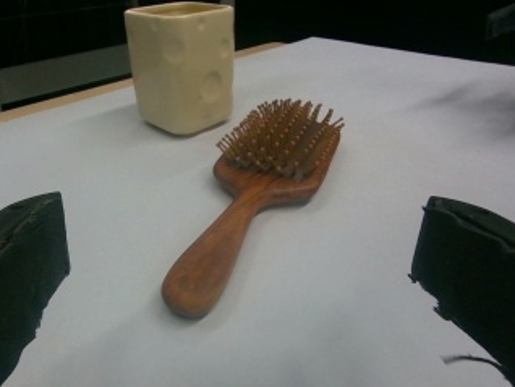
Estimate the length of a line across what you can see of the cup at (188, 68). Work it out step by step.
True size ≈ 10.1 cm
Edges: (131, 68), (234, 68)
Apparent size = 234 - 131 = 103 px
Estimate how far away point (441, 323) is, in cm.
17.3
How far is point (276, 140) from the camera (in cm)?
27.3
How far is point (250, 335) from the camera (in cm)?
17.2
